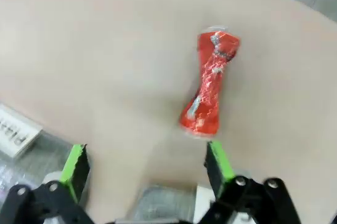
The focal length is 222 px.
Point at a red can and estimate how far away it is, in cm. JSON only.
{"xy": [210, 87], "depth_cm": 24.2}
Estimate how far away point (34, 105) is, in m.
0.344
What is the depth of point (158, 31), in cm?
29.2
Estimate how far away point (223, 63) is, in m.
0.238
